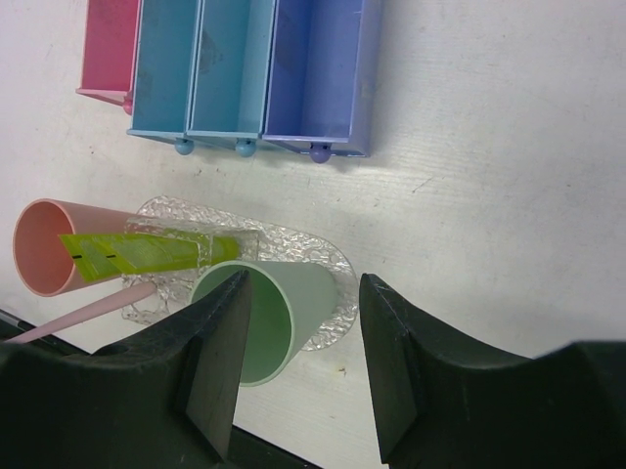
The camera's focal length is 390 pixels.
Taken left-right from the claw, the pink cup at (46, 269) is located 25.4 centimetres left.
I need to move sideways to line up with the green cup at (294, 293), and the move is 0.8 centimetres left.
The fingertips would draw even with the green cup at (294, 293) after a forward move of 5.5 centimetres.
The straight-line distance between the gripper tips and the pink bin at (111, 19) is 41.9 centimetres.
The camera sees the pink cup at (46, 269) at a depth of 37.0 centimetres.
